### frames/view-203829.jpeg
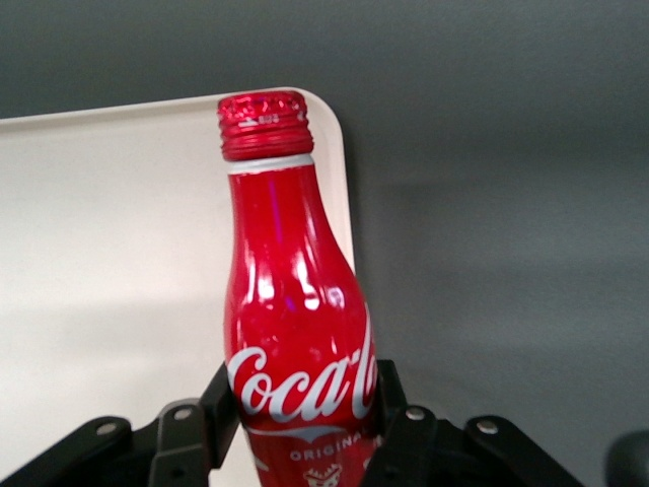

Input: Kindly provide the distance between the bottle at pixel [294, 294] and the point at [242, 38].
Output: 0.208 metres.
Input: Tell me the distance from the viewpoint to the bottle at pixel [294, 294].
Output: 0.110 metres.
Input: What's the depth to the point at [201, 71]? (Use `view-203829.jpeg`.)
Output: 0.250 metres.
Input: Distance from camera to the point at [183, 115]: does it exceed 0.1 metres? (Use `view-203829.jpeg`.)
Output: Yep.
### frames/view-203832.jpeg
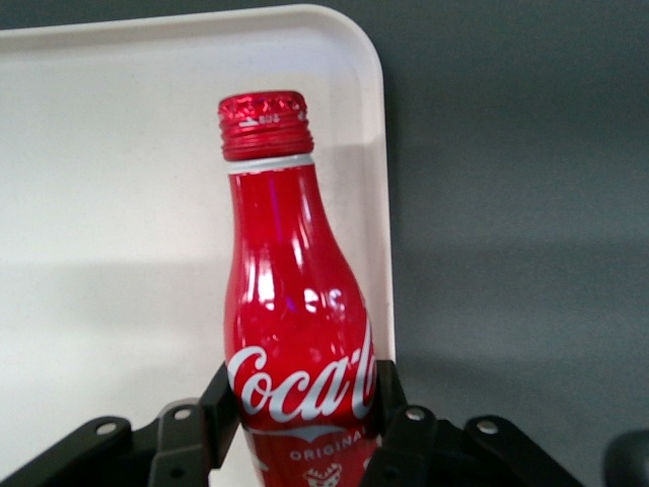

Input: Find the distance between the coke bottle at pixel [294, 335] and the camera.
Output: 0.118 metres.
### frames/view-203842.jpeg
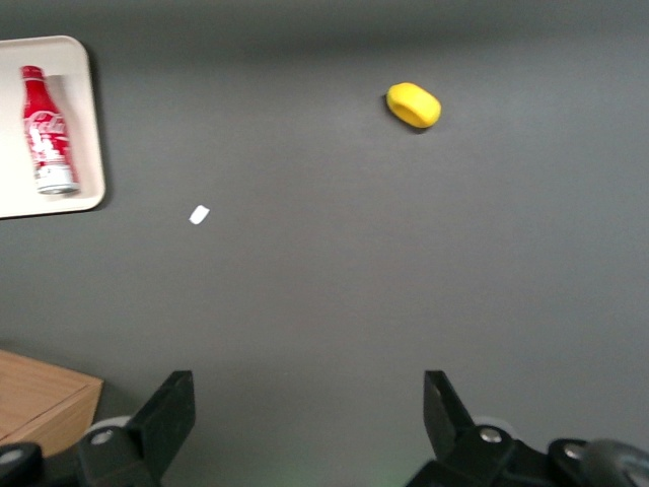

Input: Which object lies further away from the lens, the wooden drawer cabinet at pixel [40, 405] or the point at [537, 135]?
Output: The point at [537, 135].
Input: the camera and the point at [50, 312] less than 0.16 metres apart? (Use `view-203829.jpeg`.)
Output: Nope.
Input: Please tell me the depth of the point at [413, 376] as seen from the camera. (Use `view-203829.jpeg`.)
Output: 0.245 metres.
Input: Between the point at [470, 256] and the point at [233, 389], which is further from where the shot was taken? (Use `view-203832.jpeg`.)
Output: The point at [470, 256].
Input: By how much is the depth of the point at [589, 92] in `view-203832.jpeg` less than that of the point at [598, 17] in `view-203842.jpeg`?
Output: 0.431 metres.
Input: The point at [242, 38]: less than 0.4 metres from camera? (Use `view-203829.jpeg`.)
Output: Yep.
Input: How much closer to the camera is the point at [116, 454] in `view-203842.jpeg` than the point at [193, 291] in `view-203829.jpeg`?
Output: 0.161 metres.
